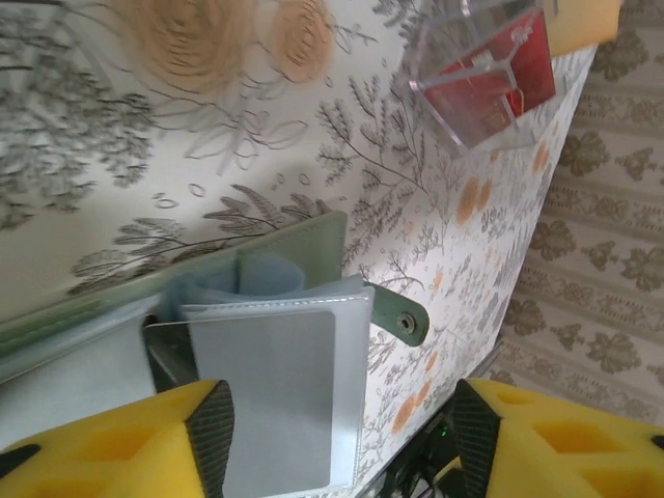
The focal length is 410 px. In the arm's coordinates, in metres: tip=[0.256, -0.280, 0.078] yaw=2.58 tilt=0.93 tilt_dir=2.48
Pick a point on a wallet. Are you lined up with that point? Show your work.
Wallet: at (261, 315)
Spot straight below the gripper: (240, 336)
Error right in the picture ~ 0.006 m
Error up in the picture ~ 0.005 m
Picture right, in the arm's axes = (cos(yaw), sin(yaw)) = (cos(2.58), sin(2.58)) = (-0.846, 0.533)
Picture up, in the arm's axes = (-sin(yaw), cos(yaw)) = (-0.533, -0.846)
Move = error right * picture right + error up * picture up = 0.006 * (-0.846, 0.533) + 0.005 * (-0.533, -0.846) = (-0.008, -0.001) m
Goal = tip + move = (0.256, -0.280) + (-0.008, -0.001) = (0.248, -0.281) m
Distance to move = sqrt((-0.008)**2 + (-0.001)**2) = 0.008 m
Lined up (within 0.02 m)? 0.008 < 0.02, so yes
